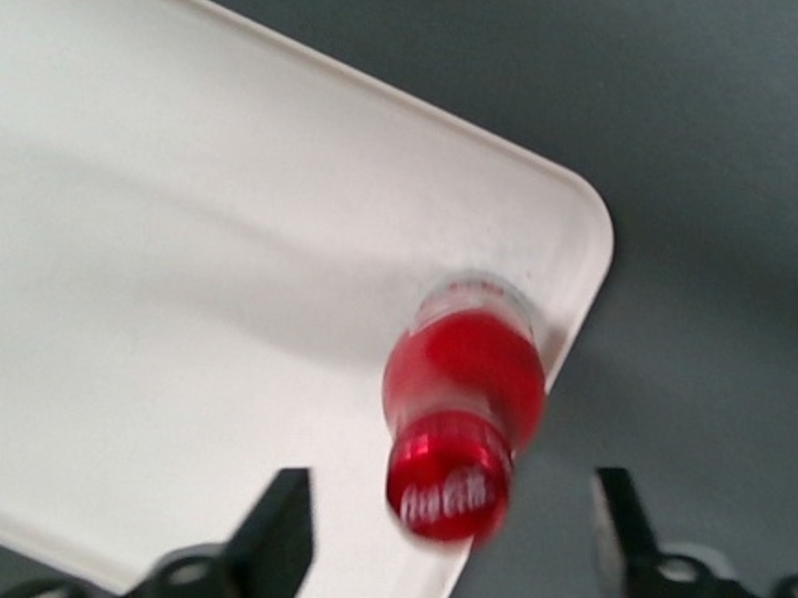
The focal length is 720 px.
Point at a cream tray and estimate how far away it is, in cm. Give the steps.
Location: (110, 236)
Edges: (36, 560), (262, 29)
Apparent span = sqrt((262 - 36)**2 + (560 - 29)**2) = 577 px
True span ~ 27.5 cm
Distance = focal length * true span / apparent span = 720 * 27.5 / 577 = 34.3 cm
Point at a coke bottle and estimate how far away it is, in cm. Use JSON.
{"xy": [465, 402], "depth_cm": 17.3}
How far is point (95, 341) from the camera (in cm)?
33.0
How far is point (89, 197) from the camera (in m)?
0.324
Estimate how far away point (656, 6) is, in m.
0.322
